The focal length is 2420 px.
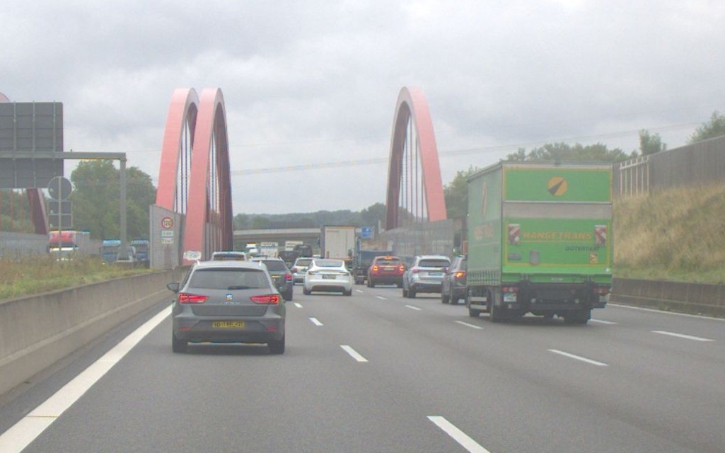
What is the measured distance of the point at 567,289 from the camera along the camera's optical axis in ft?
180

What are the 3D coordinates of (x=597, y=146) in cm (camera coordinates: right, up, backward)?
(528, 179, -5496)

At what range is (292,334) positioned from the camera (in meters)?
34.5

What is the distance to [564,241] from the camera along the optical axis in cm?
5479

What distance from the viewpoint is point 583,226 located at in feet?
180

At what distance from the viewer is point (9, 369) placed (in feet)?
81.6

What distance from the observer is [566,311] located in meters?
57.6

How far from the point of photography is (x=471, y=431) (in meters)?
21.1

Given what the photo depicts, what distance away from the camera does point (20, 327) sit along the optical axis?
26545 millimetres

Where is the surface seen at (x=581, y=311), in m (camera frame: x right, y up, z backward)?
(5.16, -1.99, -57.40)

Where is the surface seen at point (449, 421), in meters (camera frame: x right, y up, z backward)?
(0.81, -1.80, -22.57)

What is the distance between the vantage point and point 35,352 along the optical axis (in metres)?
28.0
